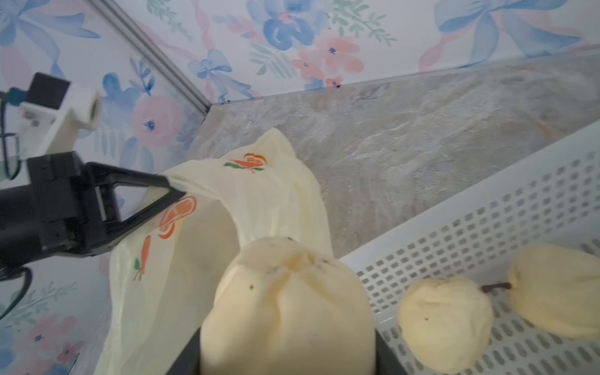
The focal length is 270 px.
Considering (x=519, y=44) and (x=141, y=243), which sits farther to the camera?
(x=519, y=44)

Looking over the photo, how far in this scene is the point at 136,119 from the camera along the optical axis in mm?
663

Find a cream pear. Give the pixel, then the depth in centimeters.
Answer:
(283, 301), 7.8 centimeters

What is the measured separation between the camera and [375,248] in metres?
0.253

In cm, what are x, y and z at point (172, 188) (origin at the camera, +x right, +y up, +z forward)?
(-12.4, -0.1, 26.1)

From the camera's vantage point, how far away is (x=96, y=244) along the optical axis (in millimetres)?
210

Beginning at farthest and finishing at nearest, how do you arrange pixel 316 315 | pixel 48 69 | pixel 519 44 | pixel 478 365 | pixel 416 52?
pixel 48 69 > pixel 416 52 > pixel 519 44 > pixel 478 365 > pixel 316 315

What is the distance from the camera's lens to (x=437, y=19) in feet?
1.269

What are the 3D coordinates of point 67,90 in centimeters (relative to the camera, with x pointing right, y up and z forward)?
(-20.5, 8.0, 23.3)

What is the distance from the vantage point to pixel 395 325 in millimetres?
304

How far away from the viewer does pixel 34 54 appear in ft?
1.652

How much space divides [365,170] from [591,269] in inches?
10.05

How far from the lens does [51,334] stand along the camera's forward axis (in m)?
0.555

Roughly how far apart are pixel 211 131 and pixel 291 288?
669 millimetres

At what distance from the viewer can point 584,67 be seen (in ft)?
1.128

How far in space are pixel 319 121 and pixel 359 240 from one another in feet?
0.788

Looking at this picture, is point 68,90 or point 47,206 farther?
point 68,90

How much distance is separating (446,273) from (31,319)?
0.748m
